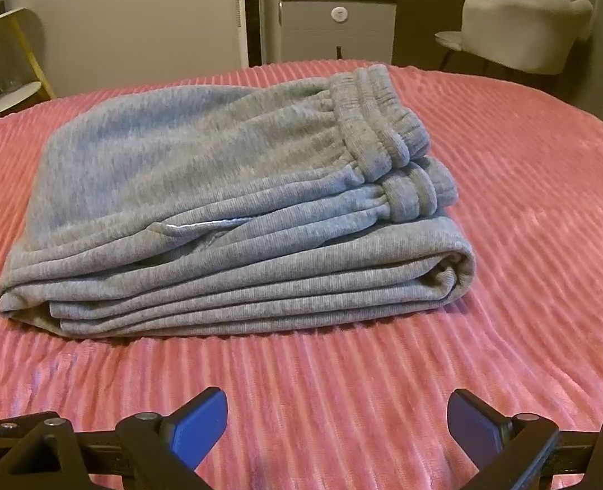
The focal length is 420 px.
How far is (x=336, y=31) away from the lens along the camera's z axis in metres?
1.371

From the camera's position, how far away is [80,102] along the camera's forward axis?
1.955ft

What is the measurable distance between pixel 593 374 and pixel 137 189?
360 mm

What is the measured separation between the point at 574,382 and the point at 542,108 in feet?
1.653

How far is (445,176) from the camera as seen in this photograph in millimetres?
270

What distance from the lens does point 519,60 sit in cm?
120.7

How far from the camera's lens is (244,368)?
0.243m

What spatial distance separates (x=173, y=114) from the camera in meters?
0.364

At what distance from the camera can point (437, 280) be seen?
0.249m

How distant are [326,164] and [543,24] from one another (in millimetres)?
1284

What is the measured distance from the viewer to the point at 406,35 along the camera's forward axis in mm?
1407

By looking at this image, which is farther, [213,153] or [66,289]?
[213,153]

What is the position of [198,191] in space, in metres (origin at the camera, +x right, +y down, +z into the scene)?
(-0.078, -0.041, 0.313)

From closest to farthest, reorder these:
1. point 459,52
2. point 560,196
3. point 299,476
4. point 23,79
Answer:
point 299,476 → point 560,196 → point 459,52 → point 23,79

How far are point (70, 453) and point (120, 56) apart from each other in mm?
2078

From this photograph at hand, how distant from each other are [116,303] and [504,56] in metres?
1.433

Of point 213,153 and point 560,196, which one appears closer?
point 213,153

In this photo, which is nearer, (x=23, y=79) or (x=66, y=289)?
(x=66, y=289)

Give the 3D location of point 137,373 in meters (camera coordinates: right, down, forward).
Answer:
(-0.105, 0.078, 0.243)

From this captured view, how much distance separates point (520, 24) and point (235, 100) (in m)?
1.202

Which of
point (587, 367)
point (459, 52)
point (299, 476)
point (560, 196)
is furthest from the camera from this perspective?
point (459, 52)

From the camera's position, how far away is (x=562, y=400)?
203mm

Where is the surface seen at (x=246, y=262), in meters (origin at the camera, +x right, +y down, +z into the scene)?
(-0.034, 0.011, 0.256)
